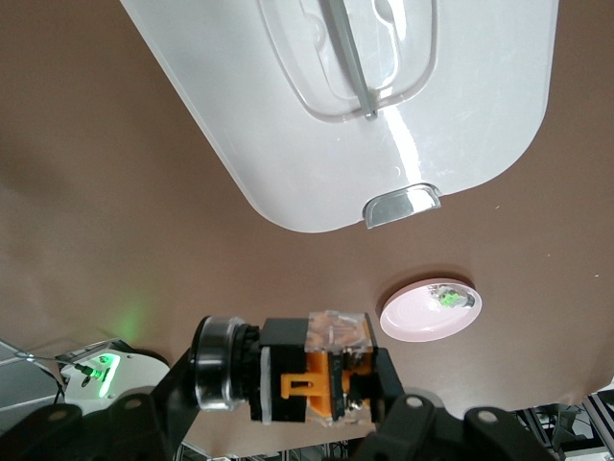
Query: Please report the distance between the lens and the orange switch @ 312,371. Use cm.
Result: ~12.6 centimeters.
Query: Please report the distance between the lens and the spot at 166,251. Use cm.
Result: ~55.5 centimeters.
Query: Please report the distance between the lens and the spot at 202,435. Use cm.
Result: ~113.9 centimeters.
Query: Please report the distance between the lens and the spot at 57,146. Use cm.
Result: ~42.6 centimeters.
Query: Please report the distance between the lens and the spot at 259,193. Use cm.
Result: ~30.0 centimeters.
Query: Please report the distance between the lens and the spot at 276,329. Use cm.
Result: ~13.8 centimeters.
